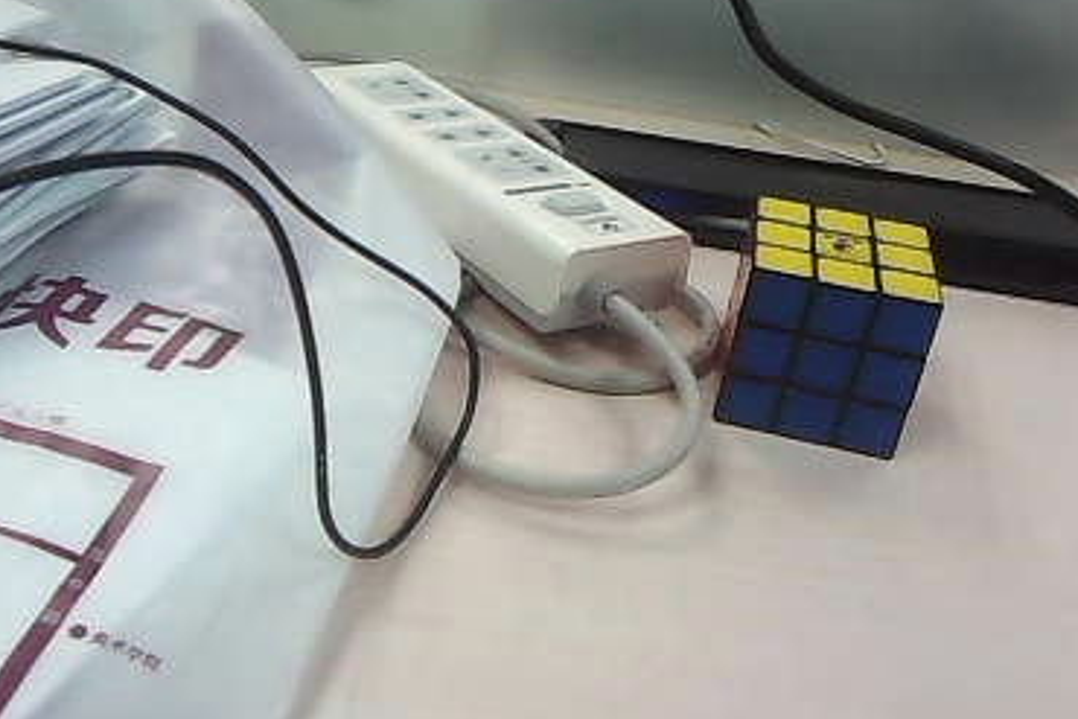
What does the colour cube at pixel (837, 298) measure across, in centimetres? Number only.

5.9

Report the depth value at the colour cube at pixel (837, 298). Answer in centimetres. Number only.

40.1

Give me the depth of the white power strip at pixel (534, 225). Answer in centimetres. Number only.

44.3

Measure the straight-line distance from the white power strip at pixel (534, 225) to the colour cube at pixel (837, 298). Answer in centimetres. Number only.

10.1

